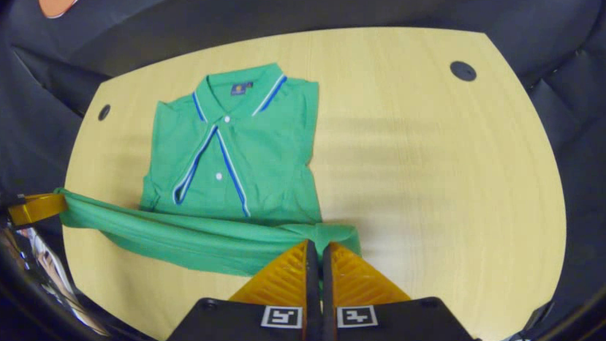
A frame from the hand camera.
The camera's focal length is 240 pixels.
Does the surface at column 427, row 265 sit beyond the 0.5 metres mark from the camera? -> nope
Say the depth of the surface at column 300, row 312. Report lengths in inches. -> about 2.9 inches
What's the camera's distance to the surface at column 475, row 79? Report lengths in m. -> about 0.314 metres
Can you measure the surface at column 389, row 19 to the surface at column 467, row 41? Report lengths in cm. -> about 19.3 centimetres
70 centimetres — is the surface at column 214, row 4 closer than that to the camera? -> yep
